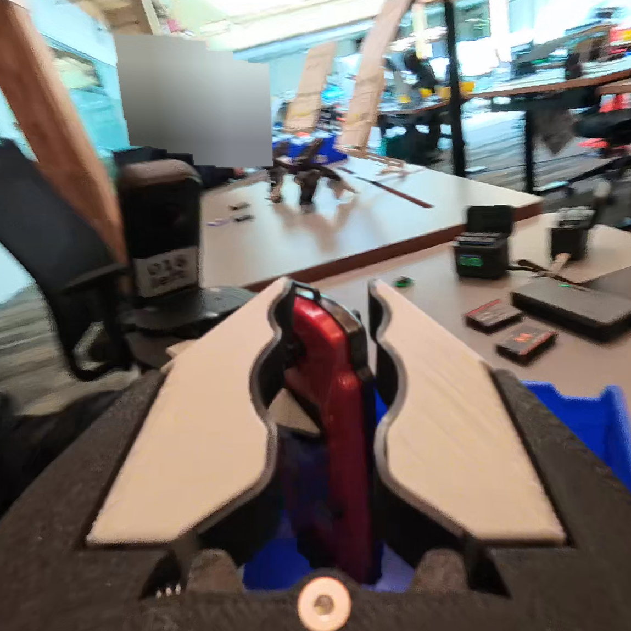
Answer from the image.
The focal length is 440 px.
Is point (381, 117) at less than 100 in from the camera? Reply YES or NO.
NO
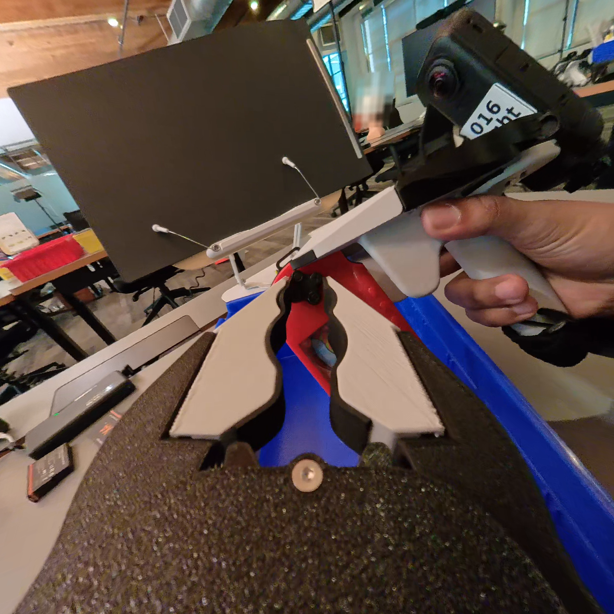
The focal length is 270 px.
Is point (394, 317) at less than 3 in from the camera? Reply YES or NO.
NO
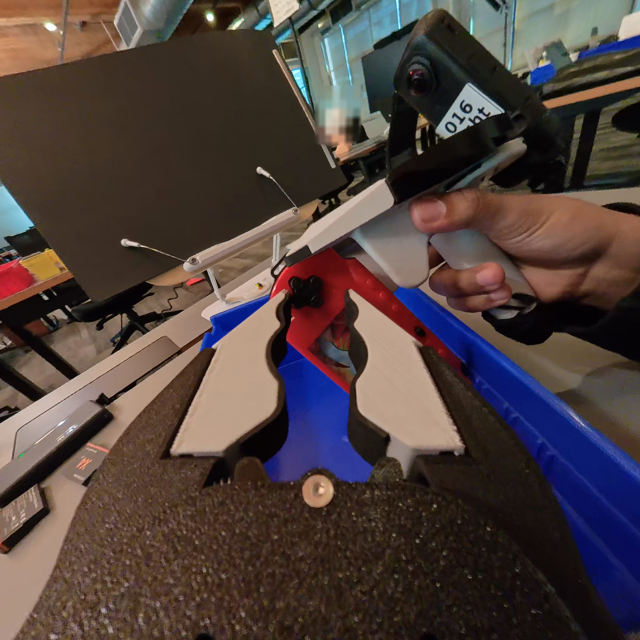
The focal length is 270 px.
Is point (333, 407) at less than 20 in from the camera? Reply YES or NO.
YES
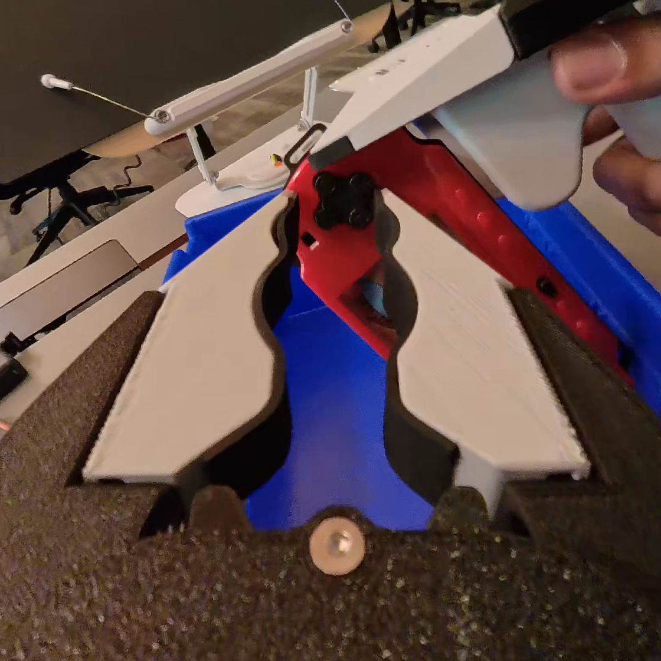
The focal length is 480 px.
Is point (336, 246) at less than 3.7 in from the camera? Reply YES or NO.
NO
